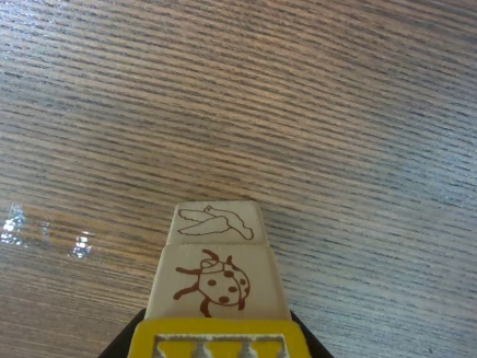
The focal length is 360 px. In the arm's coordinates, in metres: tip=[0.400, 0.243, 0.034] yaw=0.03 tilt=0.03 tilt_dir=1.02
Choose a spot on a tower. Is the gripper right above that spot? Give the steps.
Tower: pixel (216, 286)
Spot straight below the gripper: (216, 243)
Error right in the image ~ 0.000 m
Error up in the image ~ 0.021 m (measured parallel to the ground, though from here the point appears below the landing spot)
Image right, in the arm's axes = (cos(yaw), sin(yaw)) = (cos(0.03), sin(0.03)) = (1.000, 0.030)
Image up, in the arm's axes = (-sin(yaw), cos(yaw)) = (-0.030, 1.000)
Move = error right * image right + error up * image up = 0.000 * (1.000, 0.030) + 0.021 * (-0.030, 1.000) = (-0.001, 0.021) m
New position = tip + move = (0.400, 0.243) + (-0.001, 0.021) = (0.399, 0.264) m
Distance to move = sqrt((-0.001)**2 + 0.021**2) = 0.021 m
Lined up (within 0.02 m)? 0.021 >= 0.02, so no
